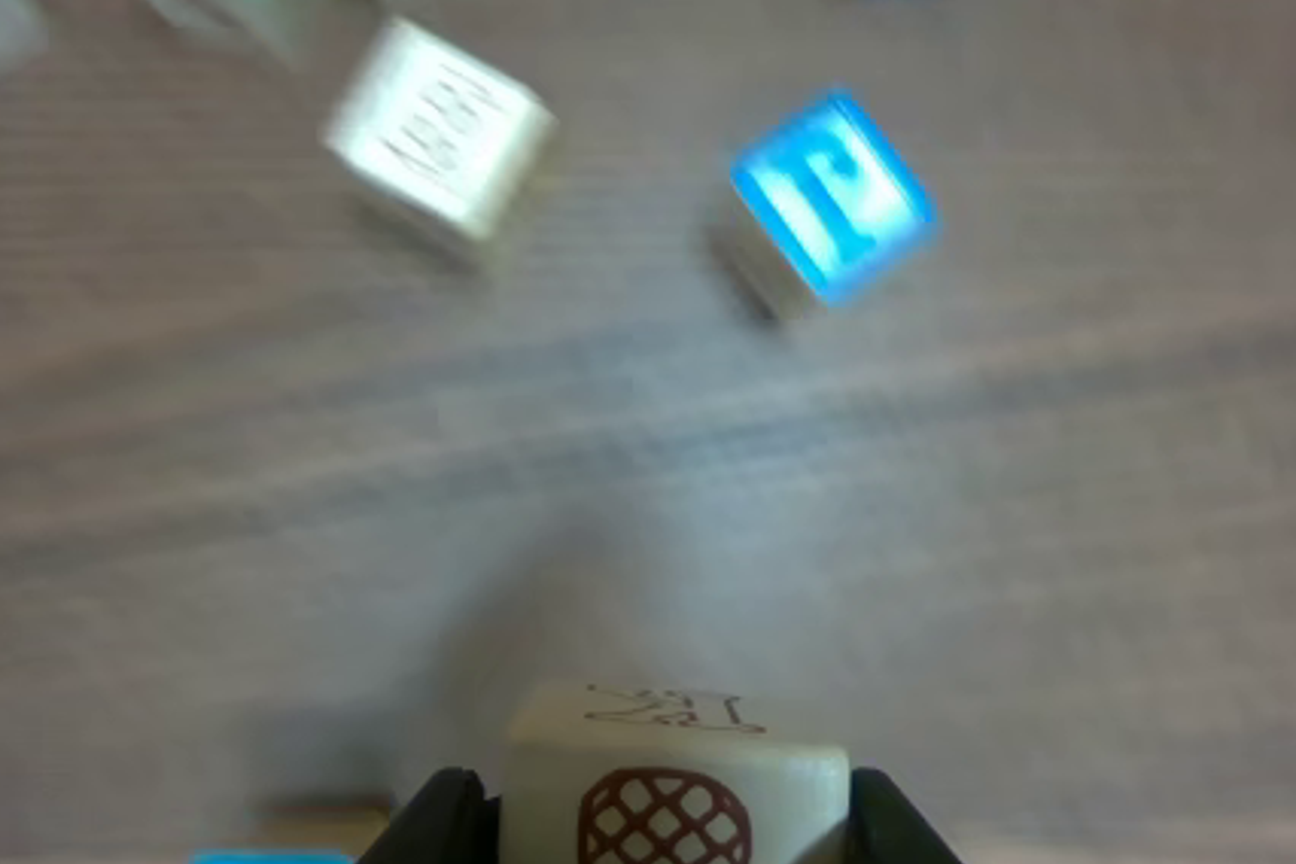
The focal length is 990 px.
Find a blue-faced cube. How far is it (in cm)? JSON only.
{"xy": [832, 208], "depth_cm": 19.1}
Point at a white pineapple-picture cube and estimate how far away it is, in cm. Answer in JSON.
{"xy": [439, 129], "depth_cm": 18.8}
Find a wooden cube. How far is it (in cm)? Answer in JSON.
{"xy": [676, 786], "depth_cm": 8.4}
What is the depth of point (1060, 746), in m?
0.216
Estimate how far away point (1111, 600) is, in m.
0.219
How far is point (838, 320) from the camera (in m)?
0.221
